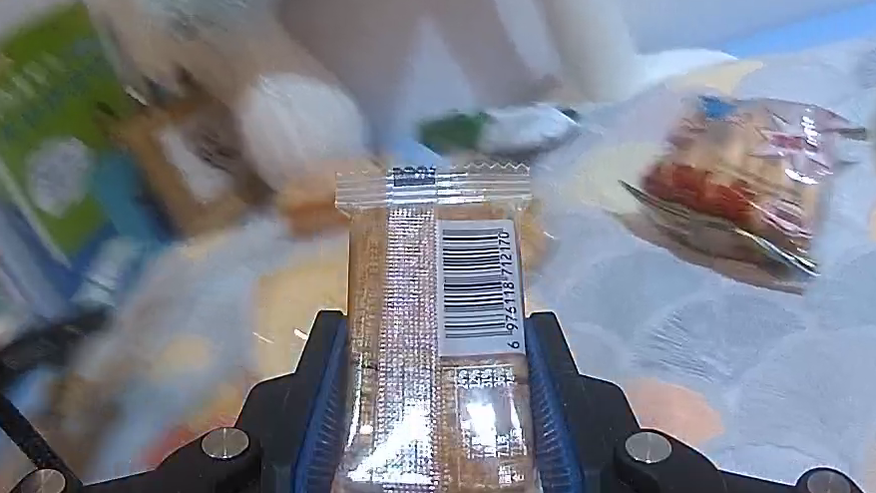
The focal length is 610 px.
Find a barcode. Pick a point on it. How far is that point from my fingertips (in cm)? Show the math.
Where the fingertips would meet: pixel (430, 339), depth ~ 12.9 cm
Barcode: pixel (481, 295), depth ~ 11.9 cm
Ahead = object depth - fingertip depth = 11.9 - 12.9 = -1.0 cm
Right of the fingertips ~ 1.0 cm
Down from the fingertips ~ -1.2 cm
Straight-line distance = sqrt(ahead**2 + right**2 + down**2) = sqrt((-1.0)**2 + 1.0**2 + (-1.2)**2) = 1.9 cm
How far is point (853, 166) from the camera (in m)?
0.212
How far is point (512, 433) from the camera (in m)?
0.102
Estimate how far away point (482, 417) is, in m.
0.104
